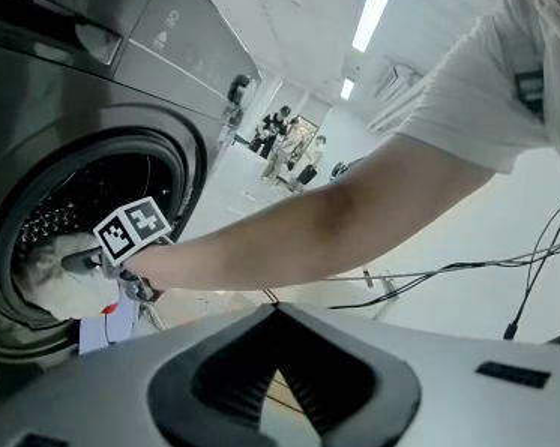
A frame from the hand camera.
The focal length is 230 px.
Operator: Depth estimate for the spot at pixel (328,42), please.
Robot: 2.94 metres
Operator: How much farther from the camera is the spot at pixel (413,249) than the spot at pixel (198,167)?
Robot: 1.16 metres
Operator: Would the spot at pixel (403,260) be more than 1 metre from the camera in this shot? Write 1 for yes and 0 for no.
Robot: 1
